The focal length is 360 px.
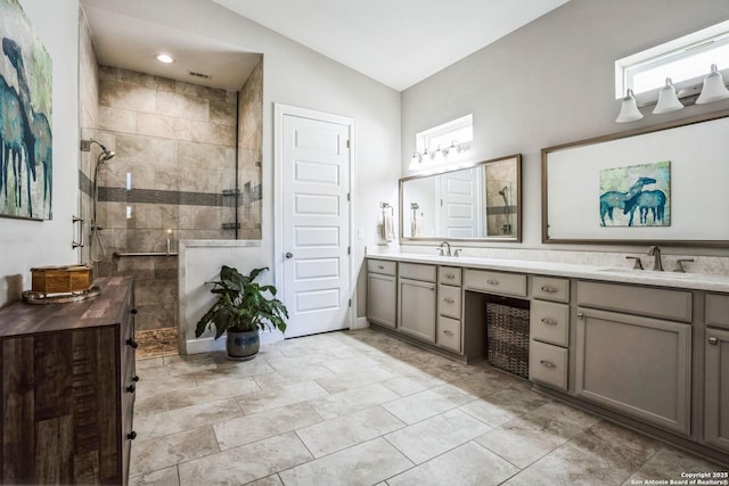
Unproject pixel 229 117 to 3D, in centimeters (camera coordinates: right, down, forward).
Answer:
(-174, -161, 463)

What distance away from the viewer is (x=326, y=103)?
4047 millimetres

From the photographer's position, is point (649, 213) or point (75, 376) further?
point (649, 213)

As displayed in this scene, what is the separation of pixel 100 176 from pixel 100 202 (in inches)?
9.8

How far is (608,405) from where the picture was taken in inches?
82.9

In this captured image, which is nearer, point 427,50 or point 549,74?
point 549,74

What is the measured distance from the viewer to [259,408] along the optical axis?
230cm

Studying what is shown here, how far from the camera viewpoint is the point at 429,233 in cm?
420

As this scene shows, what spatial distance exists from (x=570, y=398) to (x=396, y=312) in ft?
5.86

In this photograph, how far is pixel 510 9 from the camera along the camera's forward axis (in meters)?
3.05

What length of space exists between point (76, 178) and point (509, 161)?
3.57 metres

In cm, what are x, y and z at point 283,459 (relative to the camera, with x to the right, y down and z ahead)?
(-40, 107, 178)

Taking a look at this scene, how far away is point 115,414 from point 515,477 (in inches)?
64.6

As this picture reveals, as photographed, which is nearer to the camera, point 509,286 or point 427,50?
point 509,286

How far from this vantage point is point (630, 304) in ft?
6.59

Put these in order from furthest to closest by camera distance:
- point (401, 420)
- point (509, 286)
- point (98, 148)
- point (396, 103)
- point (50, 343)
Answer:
1. point (396, 103)
2. point (98, 148)
3. point (509, 286)
4. point (401, 420)
5. point (50, 343)

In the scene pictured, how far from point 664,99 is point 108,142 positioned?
4.59 meters

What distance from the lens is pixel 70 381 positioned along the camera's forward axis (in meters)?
1.04

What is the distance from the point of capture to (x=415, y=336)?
11.6 ft

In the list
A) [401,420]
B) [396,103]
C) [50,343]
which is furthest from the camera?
[396,103]

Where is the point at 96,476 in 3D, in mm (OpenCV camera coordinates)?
(-792, 689, 1062)

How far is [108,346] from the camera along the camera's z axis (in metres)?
1.09

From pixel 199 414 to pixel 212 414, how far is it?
78 millimetres
